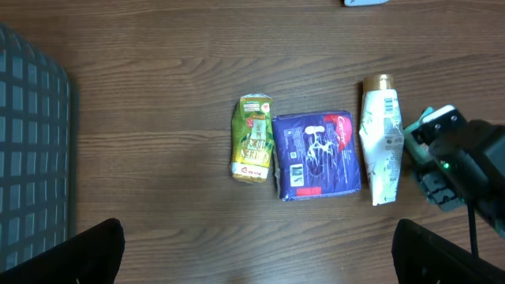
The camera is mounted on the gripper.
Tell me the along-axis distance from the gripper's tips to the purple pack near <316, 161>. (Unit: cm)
Roughly 25.7 centimetres ahead of the tips.
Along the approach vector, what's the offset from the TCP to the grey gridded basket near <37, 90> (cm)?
23.6 centimetres.
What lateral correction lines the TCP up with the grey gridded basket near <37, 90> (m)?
For the grey gridded basket near <37, 90>: 0.265 metres left.
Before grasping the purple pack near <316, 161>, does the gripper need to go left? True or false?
false
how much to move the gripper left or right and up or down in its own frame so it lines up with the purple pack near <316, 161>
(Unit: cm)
The in-plane displacement from the gripper axis to the purple pack near <316, 161> amounts to 9.3 centimetres right and 11.8 centimetres down.
